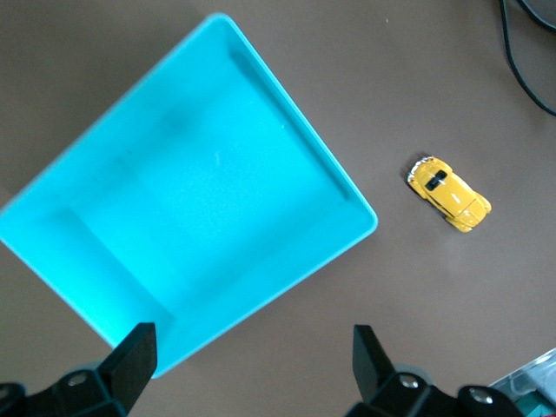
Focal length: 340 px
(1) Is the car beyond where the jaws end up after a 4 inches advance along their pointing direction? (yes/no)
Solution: yes
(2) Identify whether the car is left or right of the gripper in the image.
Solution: Right!
